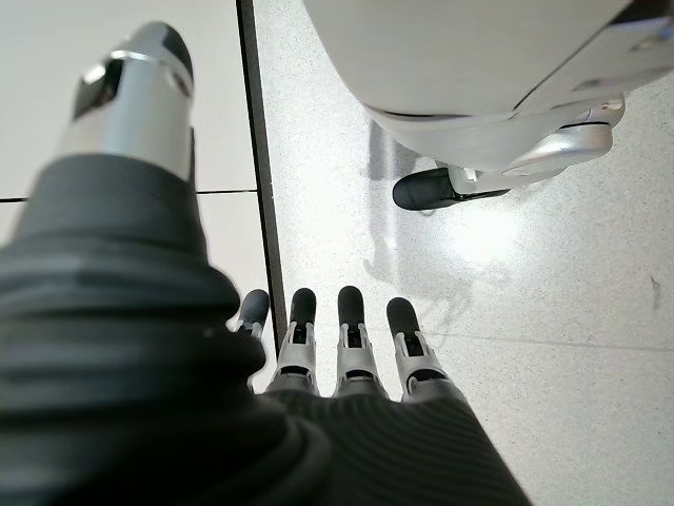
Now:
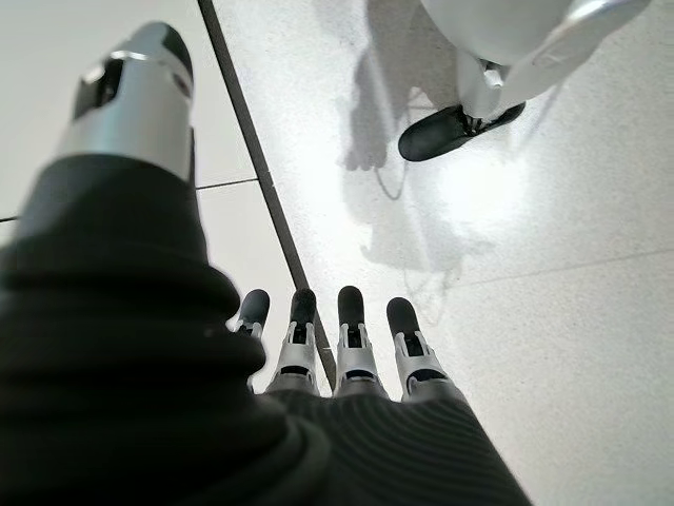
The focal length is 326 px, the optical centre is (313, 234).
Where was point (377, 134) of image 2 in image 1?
[377, 174]
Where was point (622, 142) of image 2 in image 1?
[596, 238]
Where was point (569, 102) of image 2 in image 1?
[554, 190]
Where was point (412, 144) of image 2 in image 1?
[404, 193]
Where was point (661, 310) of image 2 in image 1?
[600, 401]
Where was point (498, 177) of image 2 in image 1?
[477, 242]
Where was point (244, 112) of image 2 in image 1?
[260, 125]
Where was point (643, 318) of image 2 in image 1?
[582, 405]
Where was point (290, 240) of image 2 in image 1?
[275, 252]
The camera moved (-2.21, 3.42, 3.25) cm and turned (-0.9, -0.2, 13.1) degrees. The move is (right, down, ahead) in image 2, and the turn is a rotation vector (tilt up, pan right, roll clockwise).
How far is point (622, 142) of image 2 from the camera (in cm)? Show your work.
Same point in image 1: (596, 238)
Lens distortion: too large to triangulate
Depth by eye ≈ 52.8 cm
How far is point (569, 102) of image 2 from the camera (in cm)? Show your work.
Same point in image 1: (554, 190)
Lens distortion: too large to triangulate
Depth by eye ≈ 53.4 cm
